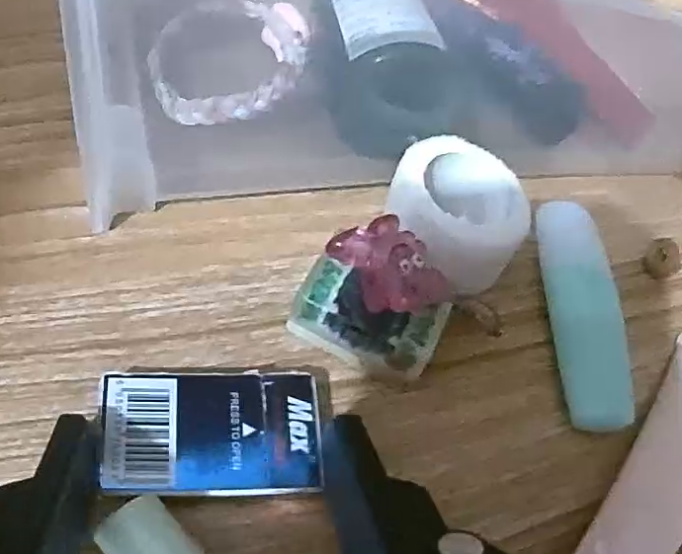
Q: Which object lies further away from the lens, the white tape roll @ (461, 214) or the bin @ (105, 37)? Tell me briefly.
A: It's the white tape roll.
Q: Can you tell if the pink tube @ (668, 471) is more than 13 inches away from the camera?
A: nope
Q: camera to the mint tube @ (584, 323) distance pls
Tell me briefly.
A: 6.2 inches, roughly.
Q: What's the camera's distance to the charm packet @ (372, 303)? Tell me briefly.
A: Approximately 5.4 inches.
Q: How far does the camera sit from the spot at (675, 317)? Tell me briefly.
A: Around 7.3 inches.
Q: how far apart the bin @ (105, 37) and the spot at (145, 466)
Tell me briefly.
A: The distance is about 3.4 inches.
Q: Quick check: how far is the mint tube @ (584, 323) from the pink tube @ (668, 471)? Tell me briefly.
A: Somewhere around 1.8 inches.
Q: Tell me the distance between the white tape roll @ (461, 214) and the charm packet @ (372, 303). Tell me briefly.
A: Straight line: 1.5 inches.
